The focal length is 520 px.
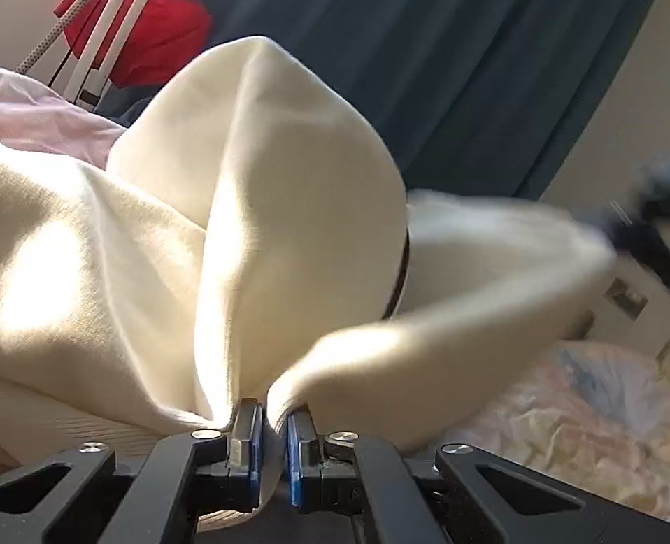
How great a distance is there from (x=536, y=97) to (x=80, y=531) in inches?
81.11

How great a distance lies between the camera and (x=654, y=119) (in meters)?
1.718

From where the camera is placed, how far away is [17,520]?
0.058 meters

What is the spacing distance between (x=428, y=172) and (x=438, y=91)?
0.973 feet

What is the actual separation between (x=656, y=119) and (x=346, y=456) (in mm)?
2153

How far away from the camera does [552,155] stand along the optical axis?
1975 mm

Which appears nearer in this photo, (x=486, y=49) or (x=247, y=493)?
(x=247, y=493)

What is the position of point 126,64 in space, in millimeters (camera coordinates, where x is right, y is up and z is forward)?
(-485, 500, 1102)

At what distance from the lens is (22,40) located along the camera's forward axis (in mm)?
1223

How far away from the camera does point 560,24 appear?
167.1cm

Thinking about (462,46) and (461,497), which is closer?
(461,497)

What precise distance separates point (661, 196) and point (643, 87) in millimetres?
2037

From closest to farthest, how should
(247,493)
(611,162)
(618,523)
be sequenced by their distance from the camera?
1. (618,523)
2. (247,493)
3. (611,162)

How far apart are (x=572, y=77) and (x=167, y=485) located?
2.148 meters

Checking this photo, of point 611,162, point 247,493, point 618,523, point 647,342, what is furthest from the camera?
point 611,162

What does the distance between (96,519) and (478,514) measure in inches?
2.43

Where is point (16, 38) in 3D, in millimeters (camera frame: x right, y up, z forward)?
(-915, 706, 1214)

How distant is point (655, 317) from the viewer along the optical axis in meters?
1.507

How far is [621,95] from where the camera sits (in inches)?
73.50

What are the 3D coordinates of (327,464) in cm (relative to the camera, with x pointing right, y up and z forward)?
(-0.1, -3.9, 10.0)

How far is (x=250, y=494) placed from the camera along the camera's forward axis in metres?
0.092

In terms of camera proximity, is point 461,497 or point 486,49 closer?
point 461,497

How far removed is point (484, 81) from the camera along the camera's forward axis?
1.738 m
